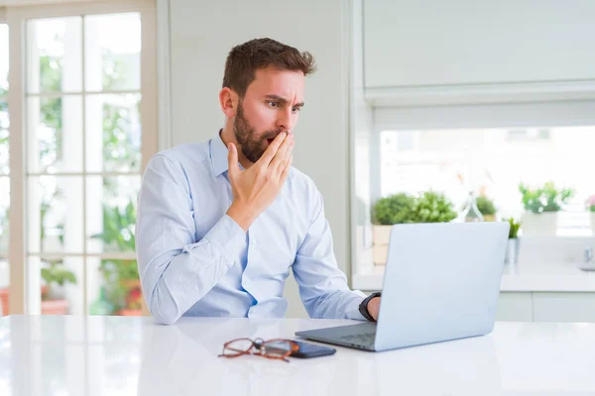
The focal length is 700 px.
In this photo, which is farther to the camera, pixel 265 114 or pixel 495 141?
pixel 495 141

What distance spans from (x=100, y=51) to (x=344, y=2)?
4.16 ft

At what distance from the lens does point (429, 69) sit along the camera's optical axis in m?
3.12

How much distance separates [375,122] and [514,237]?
36.0 inches

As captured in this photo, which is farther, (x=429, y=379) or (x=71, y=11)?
(x=71, y=11)

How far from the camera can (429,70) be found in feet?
10.2

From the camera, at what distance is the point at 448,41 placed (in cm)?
309

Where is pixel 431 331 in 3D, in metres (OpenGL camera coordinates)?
(0.26, -0.26, -1.36)

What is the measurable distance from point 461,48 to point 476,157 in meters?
0.74

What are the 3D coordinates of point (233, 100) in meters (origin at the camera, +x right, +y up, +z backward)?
(-0.19, 0.28, -2.04)

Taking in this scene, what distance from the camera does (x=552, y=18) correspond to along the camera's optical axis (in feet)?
9.93

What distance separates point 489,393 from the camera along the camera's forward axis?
103cm

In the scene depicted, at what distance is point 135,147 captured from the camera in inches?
136

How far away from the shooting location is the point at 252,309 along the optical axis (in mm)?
1923

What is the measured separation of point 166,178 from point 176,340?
0.53 meters

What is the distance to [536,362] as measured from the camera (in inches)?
48.3

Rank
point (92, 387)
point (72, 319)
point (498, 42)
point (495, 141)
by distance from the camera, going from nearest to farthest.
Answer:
point (92, 387)
point (72, 319)
point (498, 42)
point (495, 141)

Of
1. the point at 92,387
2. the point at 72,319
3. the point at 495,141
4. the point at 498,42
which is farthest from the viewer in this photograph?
the point at 495,141

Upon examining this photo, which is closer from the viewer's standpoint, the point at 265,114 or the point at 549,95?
the point at 265,114

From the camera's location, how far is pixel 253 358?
4.01 feet

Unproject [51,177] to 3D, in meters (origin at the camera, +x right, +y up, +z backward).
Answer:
(-1.23, 0.10, -3.50)

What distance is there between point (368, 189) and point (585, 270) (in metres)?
1.09

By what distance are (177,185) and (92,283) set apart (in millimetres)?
1859
